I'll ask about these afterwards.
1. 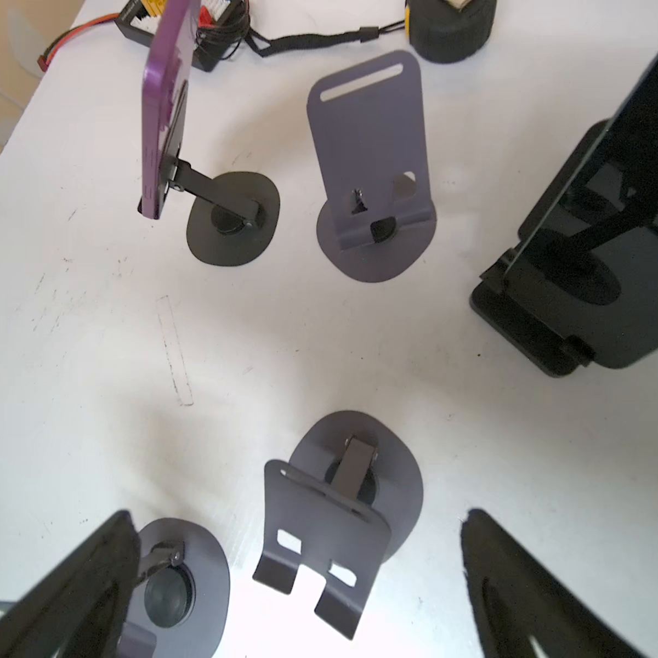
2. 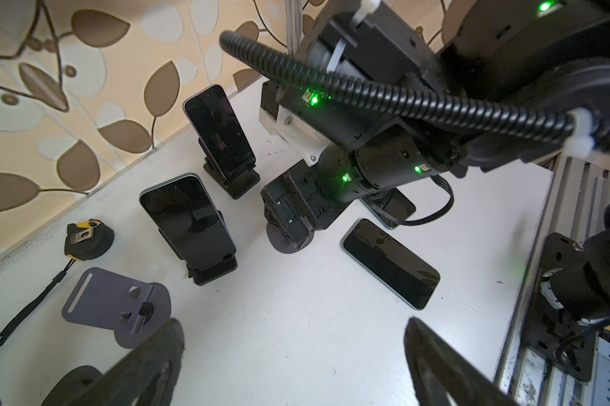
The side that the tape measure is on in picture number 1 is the right.
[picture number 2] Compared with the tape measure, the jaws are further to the right in the image.
